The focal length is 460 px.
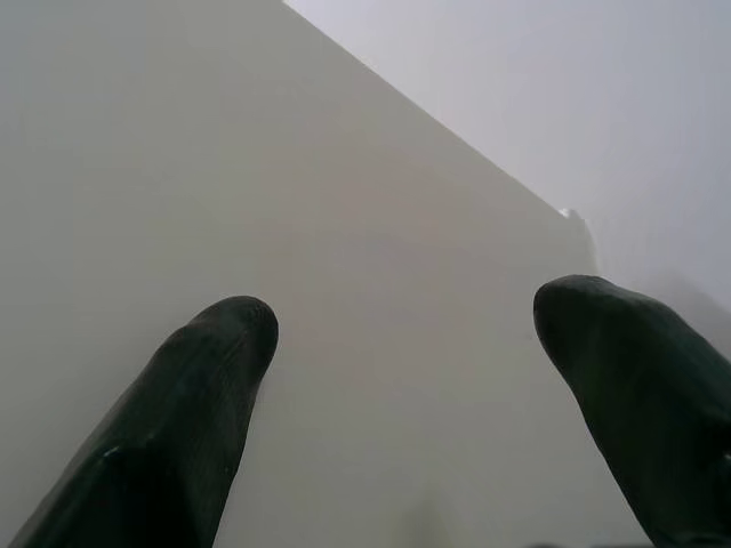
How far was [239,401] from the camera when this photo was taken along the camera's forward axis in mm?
77

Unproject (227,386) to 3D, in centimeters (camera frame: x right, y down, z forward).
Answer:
(-2.1, 1.8, 7.1)

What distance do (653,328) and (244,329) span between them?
0.066 meters

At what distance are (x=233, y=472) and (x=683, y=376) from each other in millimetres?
71

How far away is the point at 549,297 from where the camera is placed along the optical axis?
97 millimetres

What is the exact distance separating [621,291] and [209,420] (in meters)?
0.072

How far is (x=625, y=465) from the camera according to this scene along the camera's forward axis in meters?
0.072

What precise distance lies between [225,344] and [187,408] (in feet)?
0.045

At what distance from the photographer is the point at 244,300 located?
0.313ft

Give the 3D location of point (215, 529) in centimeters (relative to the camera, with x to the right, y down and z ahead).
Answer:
(-2.4, 4.1, 7.3)

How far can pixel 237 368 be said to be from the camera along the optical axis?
0.075 meters

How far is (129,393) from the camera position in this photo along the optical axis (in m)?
0.066

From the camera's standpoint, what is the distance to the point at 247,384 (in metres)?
0.081

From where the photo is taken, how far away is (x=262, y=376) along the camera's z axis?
0.329ft

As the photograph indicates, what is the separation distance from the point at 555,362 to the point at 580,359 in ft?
0.049

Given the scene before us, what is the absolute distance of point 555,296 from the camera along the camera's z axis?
95 millimetres

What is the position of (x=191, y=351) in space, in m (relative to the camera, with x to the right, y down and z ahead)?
(-0.026, 0.012, 0.069)
